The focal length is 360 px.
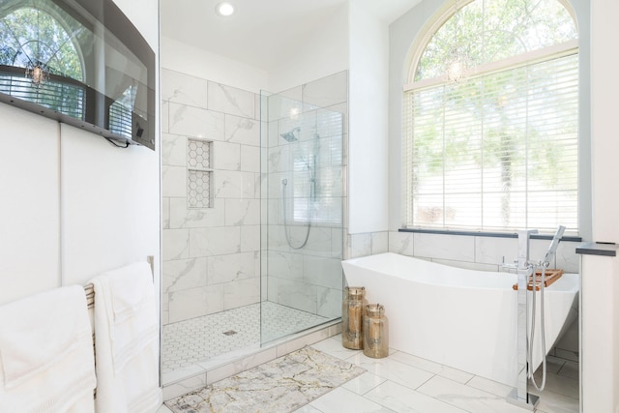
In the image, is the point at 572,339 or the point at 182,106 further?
the point at 182,106

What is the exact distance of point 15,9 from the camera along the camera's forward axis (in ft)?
3.26

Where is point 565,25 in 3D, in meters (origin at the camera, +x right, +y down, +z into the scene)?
(2.08, -1.47, 2.92)

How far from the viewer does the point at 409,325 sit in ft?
9.27

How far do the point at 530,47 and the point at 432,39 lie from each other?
0.96 m

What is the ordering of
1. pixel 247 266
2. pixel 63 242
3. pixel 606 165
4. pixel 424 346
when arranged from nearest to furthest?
pixel 63 242
pixel 606 165
pixel 424 346
pixel 247 266

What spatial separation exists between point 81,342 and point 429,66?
12.2ft

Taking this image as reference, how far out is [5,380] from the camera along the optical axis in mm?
921

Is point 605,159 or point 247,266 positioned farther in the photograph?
point 247,266

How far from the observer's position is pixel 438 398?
222cm

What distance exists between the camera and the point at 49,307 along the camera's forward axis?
111 centimetres

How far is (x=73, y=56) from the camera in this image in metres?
1.23

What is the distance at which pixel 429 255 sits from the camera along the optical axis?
11.8ft

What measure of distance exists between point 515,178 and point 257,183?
8.75 feet

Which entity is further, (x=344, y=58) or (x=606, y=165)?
(x=344, y=58)

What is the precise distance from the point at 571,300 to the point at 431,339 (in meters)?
0.95

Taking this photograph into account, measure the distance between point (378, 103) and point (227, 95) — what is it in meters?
1.64

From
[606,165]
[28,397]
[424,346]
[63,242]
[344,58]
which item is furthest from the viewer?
[344,58]

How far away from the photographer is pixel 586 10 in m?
2.78

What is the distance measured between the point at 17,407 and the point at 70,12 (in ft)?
4.02

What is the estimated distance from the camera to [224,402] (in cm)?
215

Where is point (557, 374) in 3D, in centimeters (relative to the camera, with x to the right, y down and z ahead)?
(176, 120, 255)

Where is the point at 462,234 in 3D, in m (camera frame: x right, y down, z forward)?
(1.44, 0.26, 3.38)
